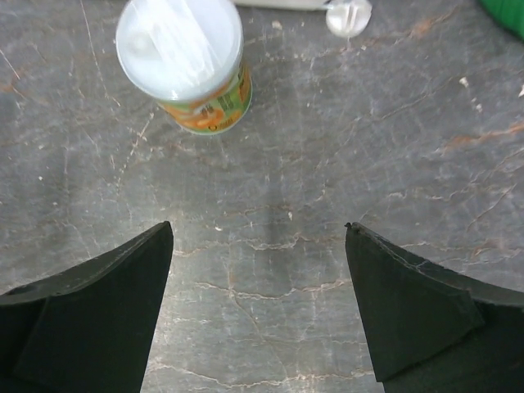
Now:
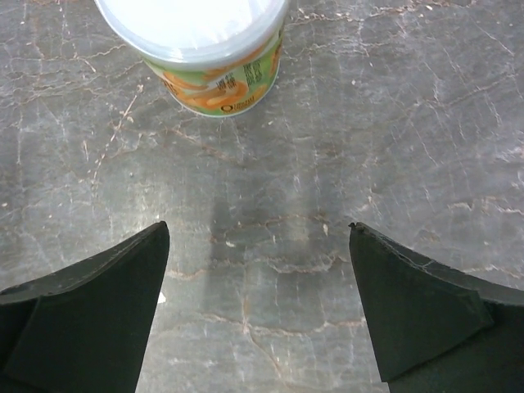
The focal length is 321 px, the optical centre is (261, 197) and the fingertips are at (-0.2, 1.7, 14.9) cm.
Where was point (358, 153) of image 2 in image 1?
[313, 157]
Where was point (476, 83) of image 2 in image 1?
[403, 101]
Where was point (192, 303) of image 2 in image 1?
[190, 274]
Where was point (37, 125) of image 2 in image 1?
[78, 145]
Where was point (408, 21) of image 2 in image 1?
[348, 58]
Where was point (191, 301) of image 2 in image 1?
[190, 273]
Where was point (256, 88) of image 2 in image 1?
[232, 113]
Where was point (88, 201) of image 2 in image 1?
[114, 199]
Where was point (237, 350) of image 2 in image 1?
[225, 310]
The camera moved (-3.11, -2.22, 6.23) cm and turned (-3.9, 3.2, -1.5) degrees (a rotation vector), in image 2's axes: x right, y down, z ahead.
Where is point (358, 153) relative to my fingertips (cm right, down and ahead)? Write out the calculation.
In image 1: (313, 157)
Lens distortion: small
Without the rotation = (313, 157) rotated by (3.9, -3.2, 1.5) degrees = (297, 136)
Parallax in x = 297 - 358 = -61 px
Pixels from centre = 297 - 261 = 36 px
Depth = (focal length × move right - pixels from centre × move ahead) / parallax = (321 × (-3.11) - 36 × 6.23) / (-61) = (-998.31 - 224.28) / (-61) = -1222.59 / (-61) = 20.0 cm
Right of the camera = (x - centre x) × depth / focal length = (358 - 261) × 20.0 / 321 = 6.0 cm
Down from the camera = (y - centre y) × depth / focal length = (153 - 197) × 20.0 / 321 = -2.7 cm
From the fingertips = (right, down, depth) - fingertips = (6.0, -2.7, 20.0) - (-0.2, 1.7, 14.9) = (6.2, -4.4, 5.1) cm
Between the fingers? no
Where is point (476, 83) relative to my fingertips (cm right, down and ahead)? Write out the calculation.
In image 1: (403, 101)
Lens distortion: small
Without the rotation = (403, 101) rotated by (3.9, -3.2, 1.5) degrees = (388, 83)
Parallax in x = 388 - 476 = -88 px
Pixels from centre = 388 - 261 = 127 px
Depth = (focal length × move right - pixels from centre × move ahead) / parallax = (321 × (-3.11) - 127 × 6.23) / (-88) = (-998.31 - 791.21) / (-88) = -1789.52 / (-88) = 20.3 cm
Right of the camera ≈ 13.8 cm
Down from the camera ≈ -7.3 cm
From the fingertips = (right, down, depth) - fingertips = (13.8, -7.3, 20.3) - (-0.2, 1.7, 14.9) = (14.0, -9.0, 5.4) cm
Between the fingers? no
